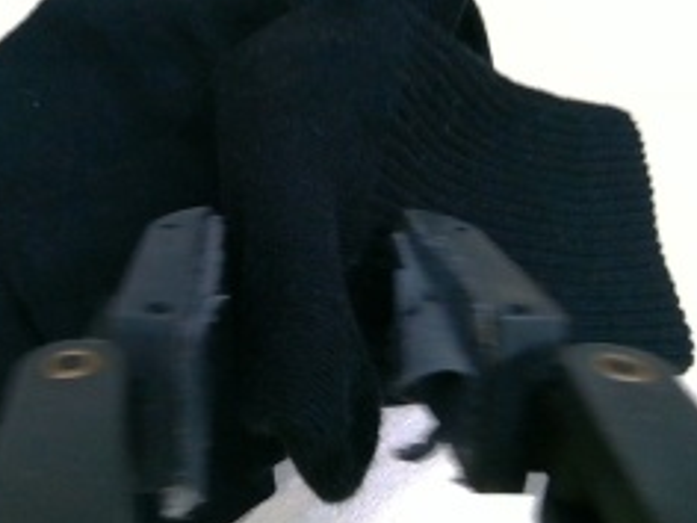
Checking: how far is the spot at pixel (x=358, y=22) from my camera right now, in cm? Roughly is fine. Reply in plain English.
Relative to the camera, the spot at pixel (x=358, y=22) sits at a depth of 11 cm.
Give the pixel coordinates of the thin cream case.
I can't tell, because I don't see any thin cream case.
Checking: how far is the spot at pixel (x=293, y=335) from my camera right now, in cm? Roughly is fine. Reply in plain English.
In camera coordinates, the spot at pixel (x=293, y=335) has a depth of 9 cm.
